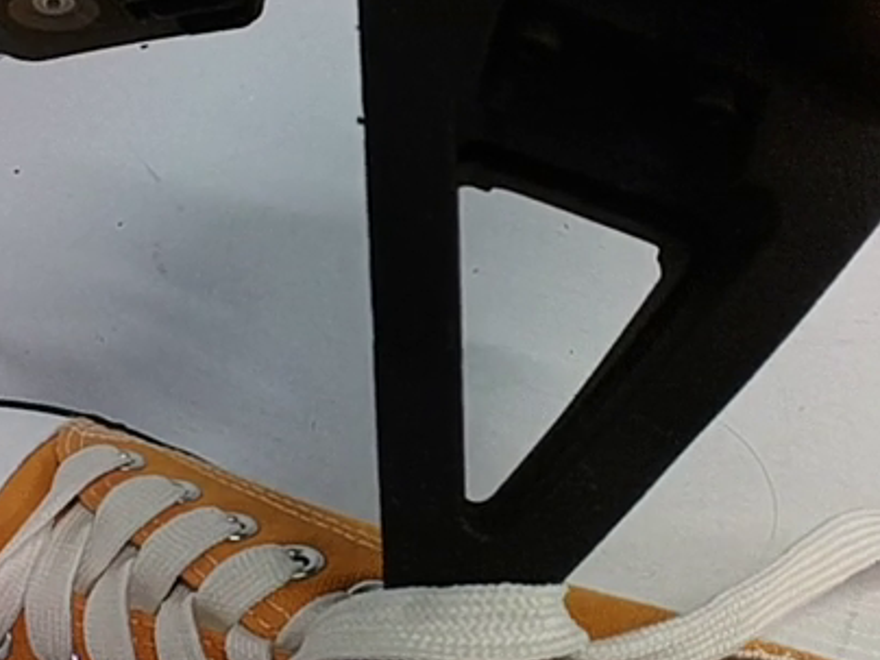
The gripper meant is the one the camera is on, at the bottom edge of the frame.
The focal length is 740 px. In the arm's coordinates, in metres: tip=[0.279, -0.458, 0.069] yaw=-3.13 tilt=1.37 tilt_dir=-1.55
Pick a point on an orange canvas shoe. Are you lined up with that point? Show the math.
Orange canvas shoe: at (120, 617)
Where the gripper would land, going straight down: (397, 631)
Gap right in the image ≈ -0.048 m
Gap up in the image ≈ 0.008 m
Image right, in the arm's axes = (cos(yaw), sin(yaw)) = (cos(-3.13), sin(-3.13)) = (-1.000, -0.012)
Image up, in the arm's axes = (-sin(yaw), cos(yaw)) = (0.012, -1.000)
Move = gap right · image right + gap up · image up = -0.048 · (-1.000, -0.012) + 0.008 · (0.012, -1.000) = (0.048, -0.007) m
Goal = tip + move = (0.279, -0.458) + (0.048, -0.007) = (0.327, -0.465) m
Length of the move = √(0.048² + (-0.007)²) = 0.049 m
Lined up (within 0.02 m)? 0.049 ≥ 0.02, so no
